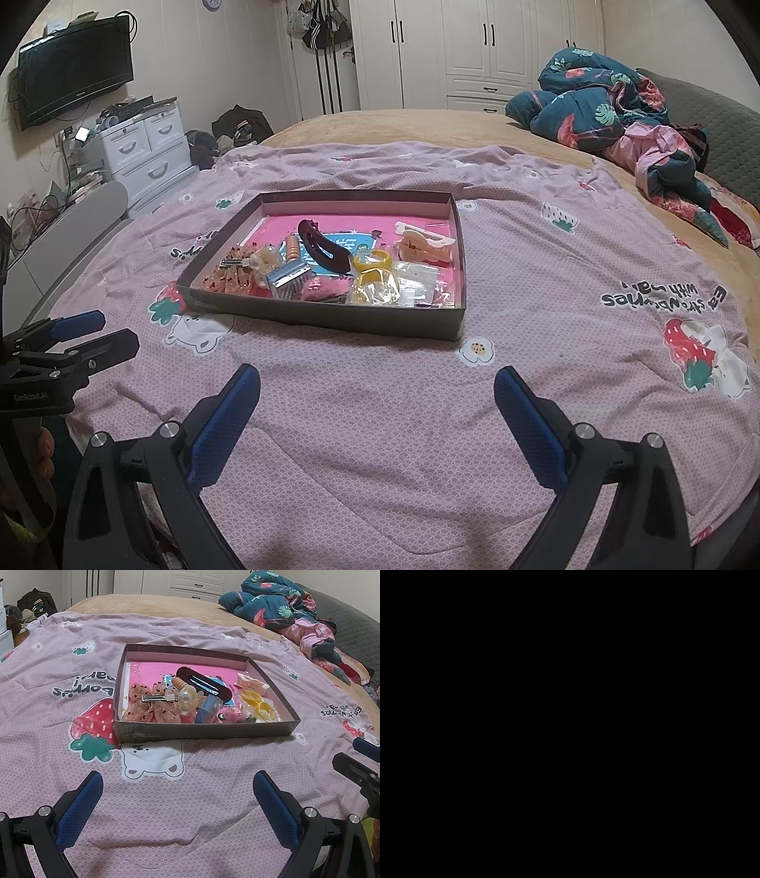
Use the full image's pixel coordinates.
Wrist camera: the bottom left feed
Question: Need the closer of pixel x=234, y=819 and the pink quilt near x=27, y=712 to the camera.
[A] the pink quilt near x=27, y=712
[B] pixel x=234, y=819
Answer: [B] pixel x=234, y=819

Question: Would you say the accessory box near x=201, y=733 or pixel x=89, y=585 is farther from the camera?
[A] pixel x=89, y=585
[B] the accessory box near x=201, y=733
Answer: [A] pixel x=89, y=585

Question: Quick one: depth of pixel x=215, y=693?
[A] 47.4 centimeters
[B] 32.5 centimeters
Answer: [B] 32.5 centimeters

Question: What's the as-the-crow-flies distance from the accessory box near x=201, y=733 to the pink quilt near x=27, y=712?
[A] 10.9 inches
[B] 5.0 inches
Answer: [A] 10.9 inches

